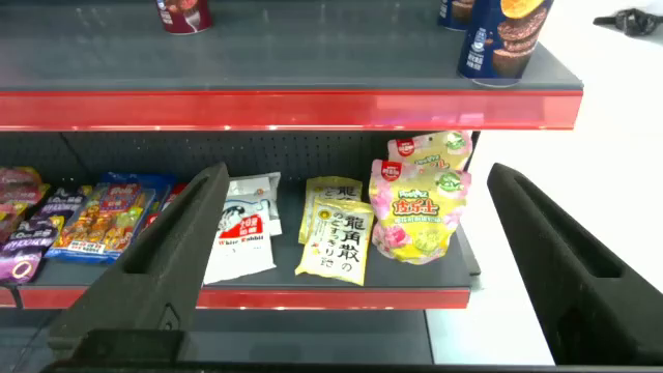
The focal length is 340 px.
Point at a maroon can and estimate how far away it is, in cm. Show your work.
Pixel: (184, 16)
Edge pixels: (161, 17), (210, 17)
Size in pixels = 210 - 161 = 49 px
Physical size ~ 6.1 cm
Depth = focal length * physical size / size in pixels = 340 * 6.1 / 49 = 42.3 cm
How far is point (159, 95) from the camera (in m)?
0.34
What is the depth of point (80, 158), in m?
0.81
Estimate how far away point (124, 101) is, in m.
0.34
